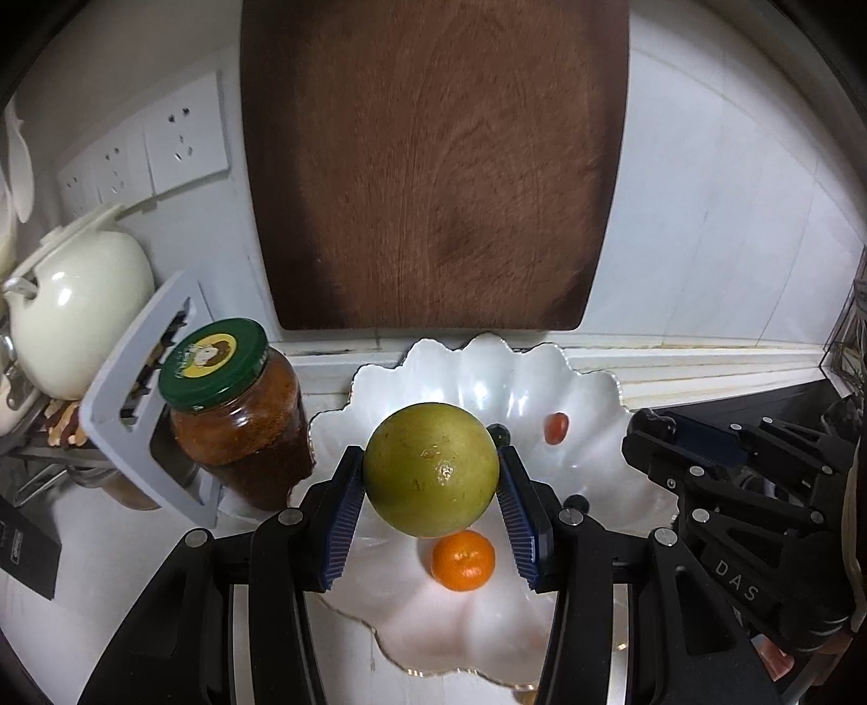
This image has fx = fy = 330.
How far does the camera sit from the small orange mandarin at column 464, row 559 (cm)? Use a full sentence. From the viewpoint of this photo, the small orange mandarin at column 464, row 559 is 18.8 centimetres away.
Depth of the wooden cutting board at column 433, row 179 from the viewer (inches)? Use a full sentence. In this image, the depth of the wooden cutting board at column 433, row 179 is roughly 7.8 inches.
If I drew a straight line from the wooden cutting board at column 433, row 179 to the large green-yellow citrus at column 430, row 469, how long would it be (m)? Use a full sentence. The distance from the wooden cutting board at column 433, row 179 to the large green-yellow citrus at column 430, row 469 is 0.187 metres.
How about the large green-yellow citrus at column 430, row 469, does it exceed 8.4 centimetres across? no
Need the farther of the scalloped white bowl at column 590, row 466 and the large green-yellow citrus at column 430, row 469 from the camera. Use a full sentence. Between the scalloped white bowl at column 590, row 466 and the large green-yellow citrus at column 430, row 469, the object deeper in the scene is the scalloped white bowl.
